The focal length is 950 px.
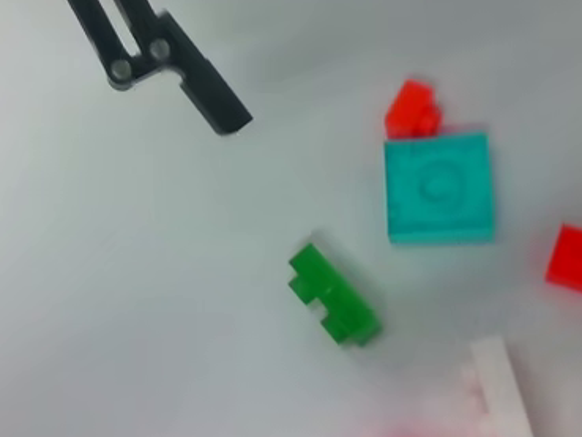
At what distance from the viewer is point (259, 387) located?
0.952ft

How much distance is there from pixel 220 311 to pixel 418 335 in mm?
62

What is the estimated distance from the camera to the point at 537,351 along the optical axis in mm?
280

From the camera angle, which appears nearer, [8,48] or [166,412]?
[166,412]

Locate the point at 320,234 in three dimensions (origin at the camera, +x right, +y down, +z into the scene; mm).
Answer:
(9, 5, 302)

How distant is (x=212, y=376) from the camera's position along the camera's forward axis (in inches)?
11.56

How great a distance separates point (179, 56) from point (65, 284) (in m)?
0.126

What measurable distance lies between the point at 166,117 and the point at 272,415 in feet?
0.354

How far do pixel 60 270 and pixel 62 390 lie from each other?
1.56 inches

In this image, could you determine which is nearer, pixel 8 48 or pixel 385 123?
pixel 385 123

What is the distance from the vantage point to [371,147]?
30.8 centimetres

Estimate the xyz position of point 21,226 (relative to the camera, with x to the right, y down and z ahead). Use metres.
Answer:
(-0.092, 0.003, 0.322)

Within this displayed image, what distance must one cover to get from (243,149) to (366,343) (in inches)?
3.02

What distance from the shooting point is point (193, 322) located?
30.0 centimetres

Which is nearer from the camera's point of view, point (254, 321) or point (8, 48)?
point (254, 321)

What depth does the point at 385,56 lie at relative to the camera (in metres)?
0.318

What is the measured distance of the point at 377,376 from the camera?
28.5cm

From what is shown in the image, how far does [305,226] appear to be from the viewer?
0.997 feet

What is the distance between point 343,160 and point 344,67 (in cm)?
3.4

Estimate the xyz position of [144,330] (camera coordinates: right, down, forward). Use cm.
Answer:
(-4.7, 3.6, 30.2)

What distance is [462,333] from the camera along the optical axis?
28.5 centimetres
